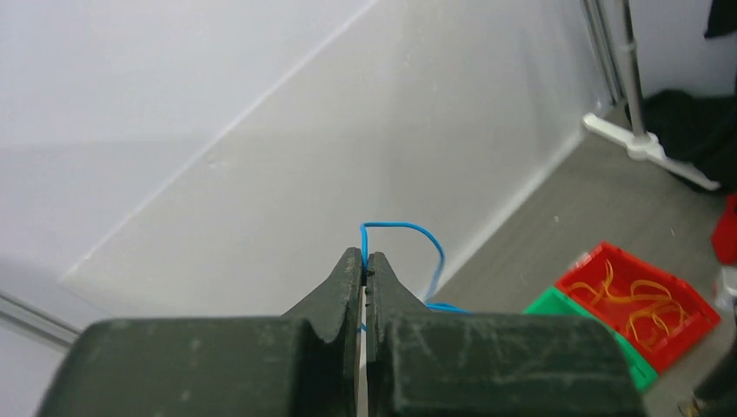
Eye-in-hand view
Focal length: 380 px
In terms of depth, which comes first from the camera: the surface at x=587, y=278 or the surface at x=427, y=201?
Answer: The surface at x=587, y=278 is closer.
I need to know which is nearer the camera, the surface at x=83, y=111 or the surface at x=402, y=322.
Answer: That would be the surface at x=402, y=322.
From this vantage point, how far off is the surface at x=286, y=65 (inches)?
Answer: Maybe 25.2 in.
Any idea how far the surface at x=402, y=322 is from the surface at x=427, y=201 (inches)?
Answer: It's about 32.1 in.
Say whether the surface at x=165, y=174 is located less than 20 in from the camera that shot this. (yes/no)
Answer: no
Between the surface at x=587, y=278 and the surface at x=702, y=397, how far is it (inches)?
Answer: approx 10.1 in
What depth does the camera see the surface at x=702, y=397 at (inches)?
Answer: The camera is 16.7 in from the surface at x=702, y=397.
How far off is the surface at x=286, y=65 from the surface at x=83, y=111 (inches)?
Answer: Estimated: 12.2 in.
